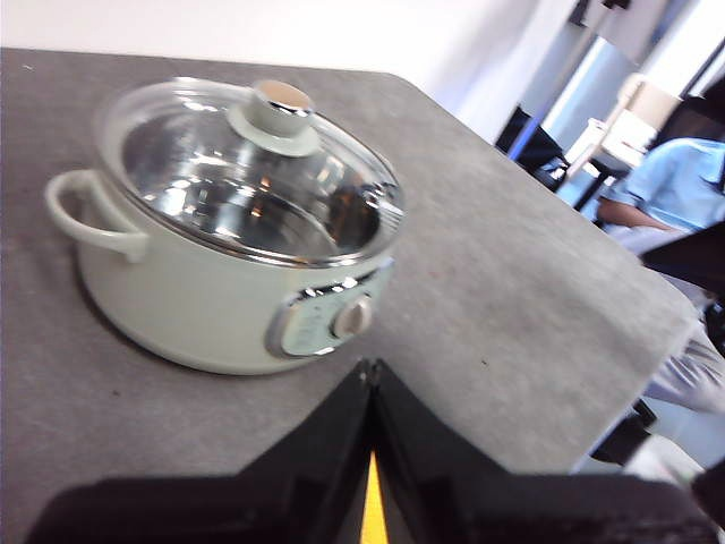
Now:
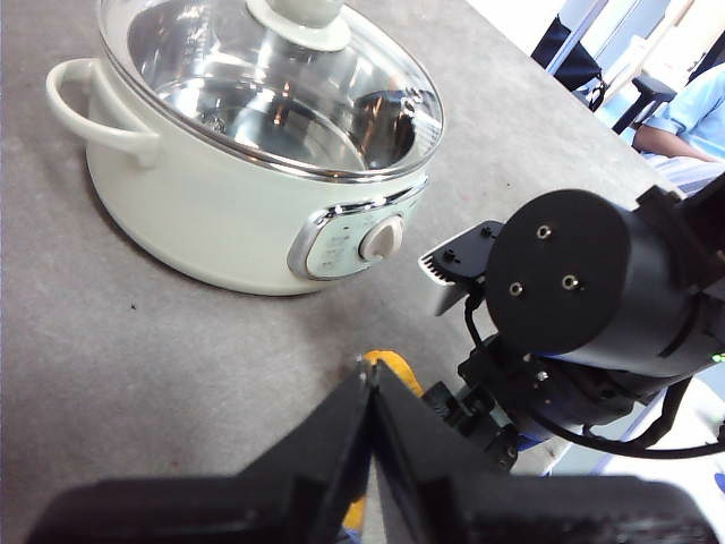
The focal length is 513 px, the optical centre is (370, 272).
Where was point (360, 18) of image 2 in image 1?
[329, 124]
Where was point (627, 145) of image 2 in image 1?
[585, 220]
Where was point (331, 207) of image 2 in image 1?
[303, 290]
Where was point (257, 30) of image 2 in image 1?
[237, 139]
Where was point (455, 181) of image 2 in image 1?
[425, 260]
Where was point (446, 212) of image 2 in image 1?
[417, 289]
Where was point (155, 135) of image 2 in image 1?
[143, 235]
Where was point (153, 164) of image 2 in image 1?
[140, 260]
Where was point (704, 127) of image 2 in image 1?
[660, 199]
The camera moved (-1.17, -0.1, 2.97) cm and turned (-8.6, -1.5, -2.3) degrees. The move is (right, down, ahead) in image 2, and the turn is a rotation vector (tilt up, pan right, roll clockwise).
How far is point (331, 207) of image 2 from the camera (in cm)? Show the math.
Same point in image 1: (303, 290)
Lens distortion: small
Without the rotation = (303, 290) rotated by (8.6, 1.5, 2.3) degrees = (317, 210)
Parallax in x = 317 - 331 = -14 px
Pixels from centre = 317 - 370 = -53 px
Depth = (focal length * move right - pixels from centre * move ahead) / parallax = (513 * (-1.17) - (-53) * 2.97) / (-14) = (-600.21 - (-157.41)) / (-14) = -442.8 / (-14) = 31.6 cm
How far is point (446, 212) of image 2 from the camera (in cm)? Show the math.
Same point in image 1: (417, 289)
Lens distortion: small
Without the rotation = (417, 289) rotated by (8.6, 1.5, 2.3) degrees = (432, 214)
Parallax in x = 432 - 446 = -14 px
Pixels from centre = 432 - 370 = 62 px
Depth = (focal length * move right - pixels from centre * move ahead) / parallax = (513 * (-1.17) - 62 * 2.97) / (-14) = (-600.21 - 184.14) / (-14) = -784.35 / (-14) = 56.0 cm
